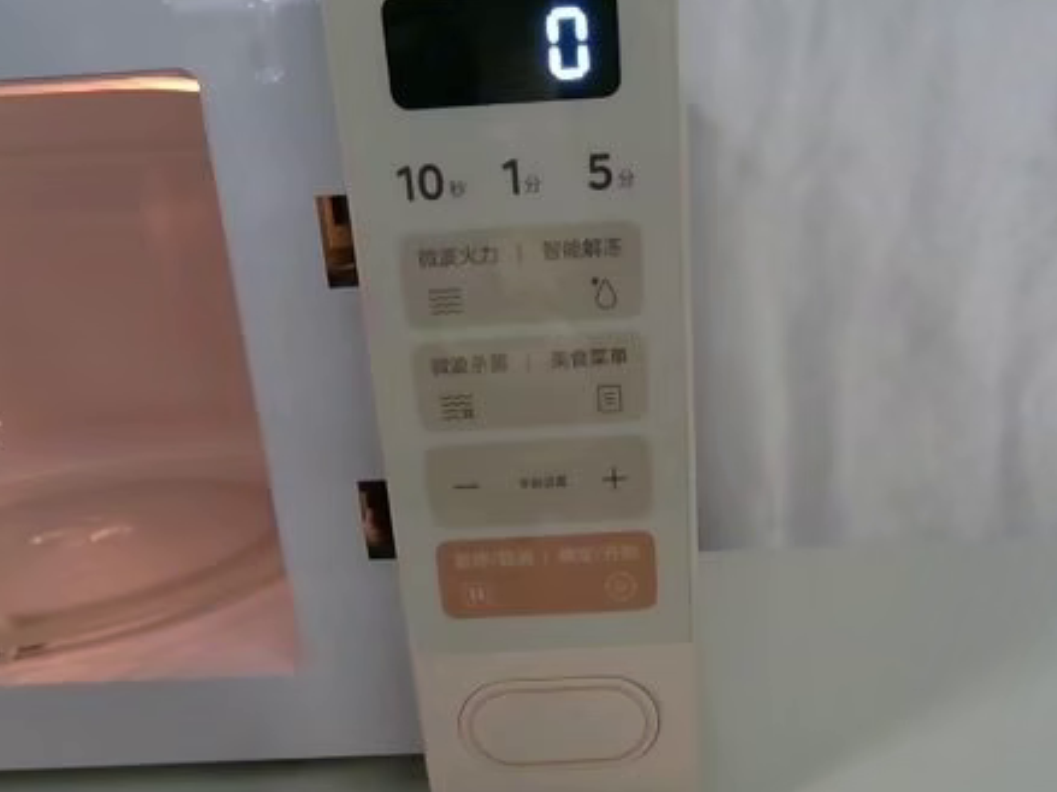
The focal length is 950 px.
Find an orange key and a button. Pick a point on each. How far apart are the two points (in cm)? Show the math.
Orange key: at (550, 581), depth ≈ 25.5 cm
Button: at (557, 720), depth ≈ 27.1 cm
Difference across the image ≈ 4.1 cm
Depth difference = 27.1 - 25.5 = 1.6 cm
Distance = √(difference across the image² + depth difference²) = √(4.1² + 1.6²) = 4.4 cm
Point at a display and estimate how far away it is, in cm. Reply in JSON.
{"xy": [499, 46], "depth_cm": 21.0}
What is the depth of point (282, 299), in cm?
23.0
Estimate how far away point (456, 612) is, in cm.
25.8
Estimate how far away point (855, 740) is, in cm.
33.0
